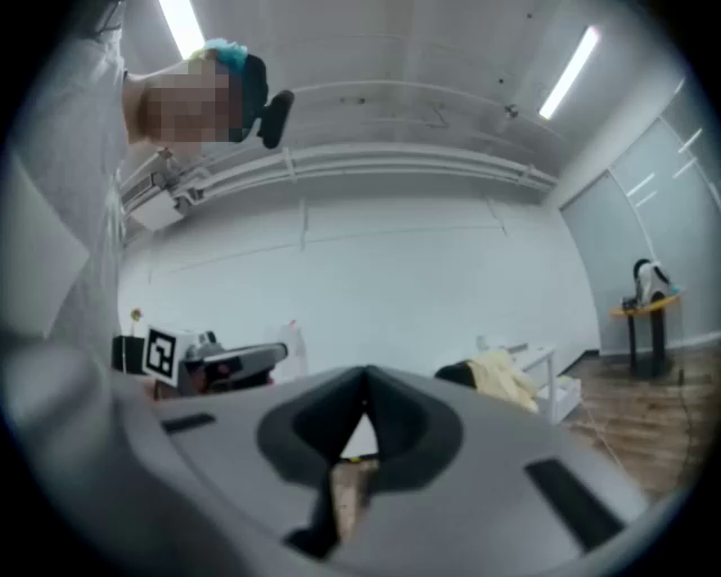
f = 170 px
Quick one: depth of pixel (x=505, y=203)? 203.3 centimetres.
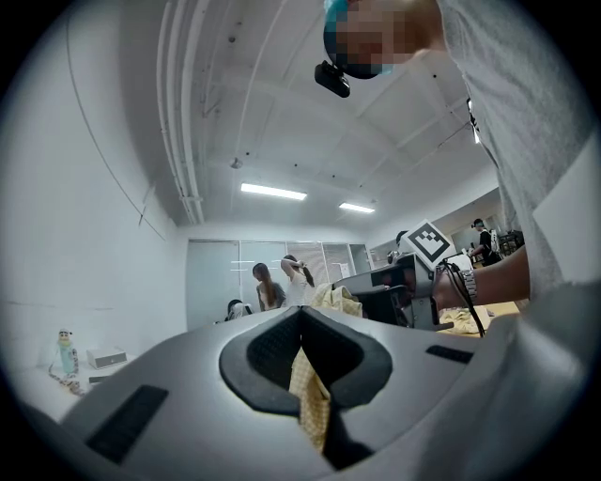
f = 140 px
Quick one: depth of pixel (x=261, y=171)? 276.3 centimetres.
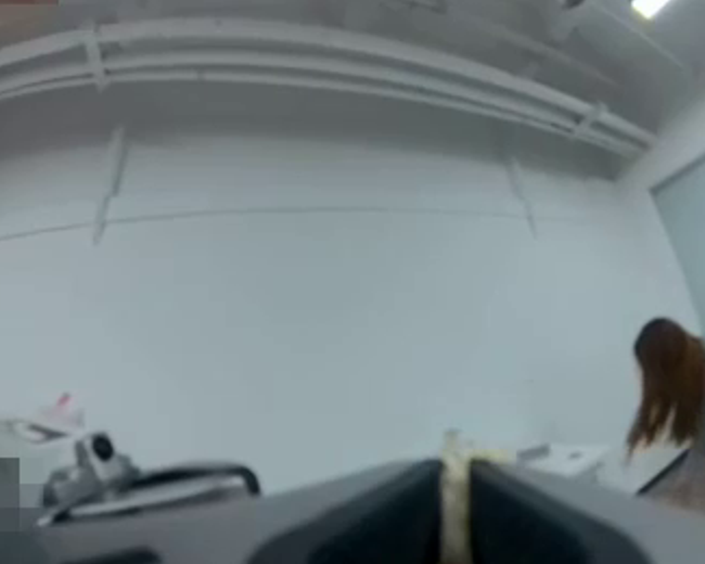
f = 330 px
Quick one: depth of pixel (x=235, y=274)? 158.4 centimetres.
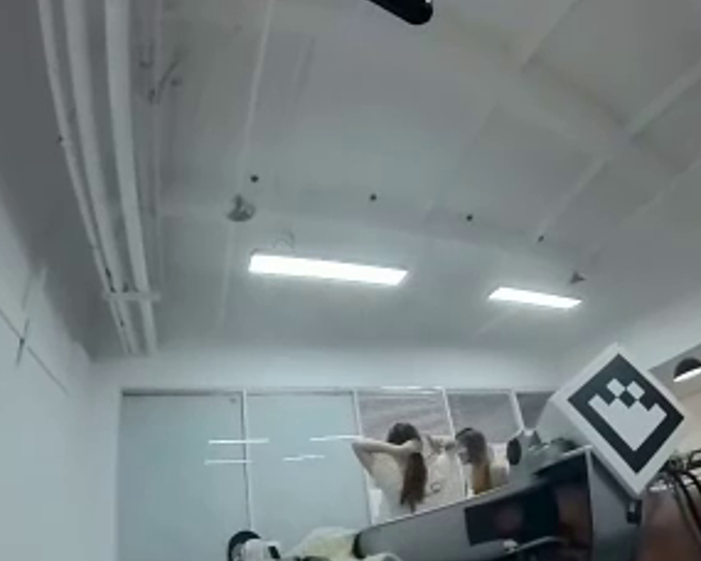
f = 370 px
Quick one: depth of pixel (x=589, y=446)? 15.4 centimetres.
